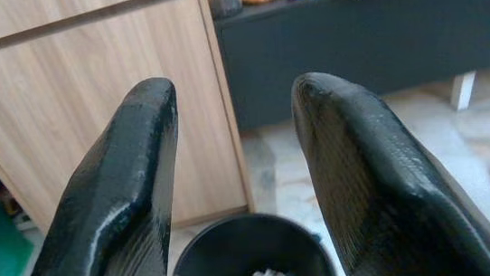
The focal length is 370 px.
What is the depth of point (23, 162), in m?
0.857
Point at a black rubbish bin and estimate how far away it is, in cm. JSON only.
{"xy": [300, 257], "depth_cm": 76.1}
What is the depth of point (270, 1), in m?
0.938
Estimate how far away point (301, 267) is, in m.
0.770
